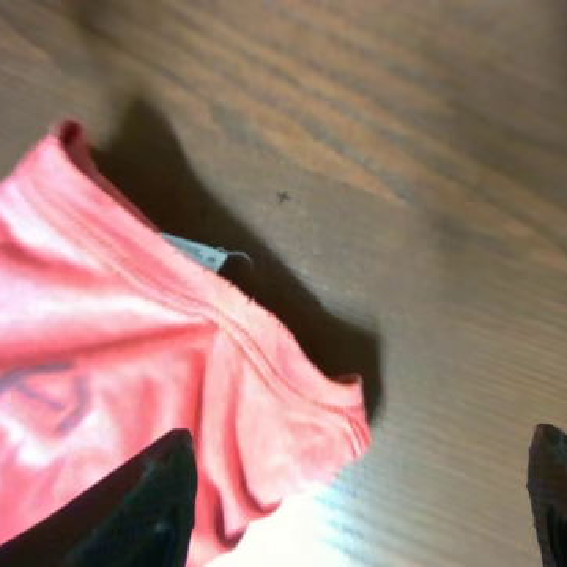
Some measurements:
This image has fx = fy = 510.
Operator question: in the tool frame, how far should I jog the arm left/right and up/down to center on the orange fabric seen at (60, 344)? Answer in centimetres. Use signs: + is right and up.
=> -13.7, -5.1
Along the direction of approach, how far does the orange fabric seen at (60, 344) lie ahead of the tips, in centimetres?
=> 12.6
